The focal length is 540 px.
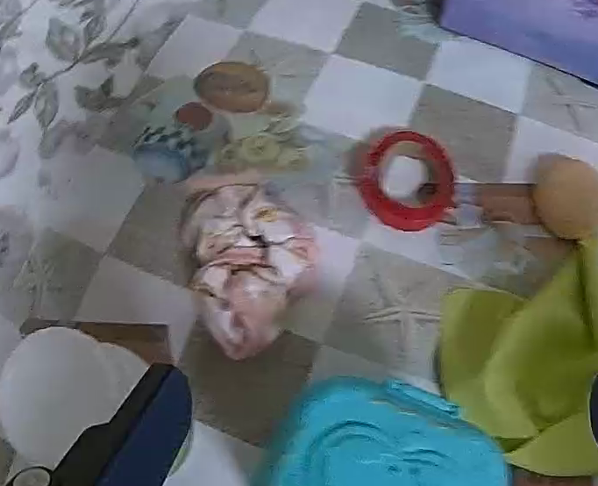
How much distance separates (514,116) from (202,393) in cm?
25.6

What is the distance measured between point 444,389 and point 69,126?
28.7 cm

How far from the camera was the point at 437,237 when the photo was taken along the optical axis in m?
0.29

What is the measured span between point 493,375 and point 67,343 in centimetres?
18.8

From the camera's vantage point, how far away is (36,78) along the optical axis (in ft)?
1.18

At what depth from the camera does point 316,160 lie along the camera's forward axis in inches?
12.52

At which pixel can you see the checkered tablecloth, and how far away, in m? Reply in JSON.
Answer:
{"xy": [477, 112], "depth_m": 0.328}

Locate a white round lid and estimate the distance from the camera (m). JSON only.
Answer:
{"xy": [55, 393], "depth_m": 0.167}

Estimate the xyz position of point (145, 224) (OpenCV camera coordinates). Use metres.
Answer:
(-0.090, -0.010, 0.305)

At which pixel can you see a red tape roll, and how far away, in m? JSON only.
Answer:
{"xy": [407, 178], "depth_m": 0.310}

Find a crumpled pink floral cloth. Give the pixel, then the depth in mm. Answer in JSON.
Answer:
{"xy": [248, 261], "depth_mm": 269}

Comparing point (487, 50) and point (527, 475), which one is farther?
point (487, 50)

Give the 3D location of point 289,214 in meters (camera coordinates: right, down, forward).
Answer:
(-0.005, -0.015, 0.286)

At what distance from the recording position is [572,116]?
1.065 feet

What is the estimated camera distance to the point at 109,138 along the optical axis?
0.33 meters

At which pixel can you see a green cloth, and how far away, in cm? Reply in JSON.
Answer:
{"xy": [538, 367], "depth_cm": 24.6}

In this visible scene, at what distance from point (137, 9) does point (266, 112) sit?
156 millimetres

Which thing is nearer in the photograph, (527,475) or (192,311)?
(527,475)

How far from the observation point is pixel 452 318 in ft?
0.90

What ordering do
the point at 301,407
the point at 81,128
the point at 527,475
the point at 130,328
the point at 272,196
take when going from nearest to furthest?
the point at 301,407 → the point at 527,475 → the point at 130,328 → the point at 272,196 → the point at 81,128

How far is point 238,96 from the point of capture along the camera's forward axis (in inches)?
13.38

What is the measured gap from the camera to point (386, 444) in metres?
0.17
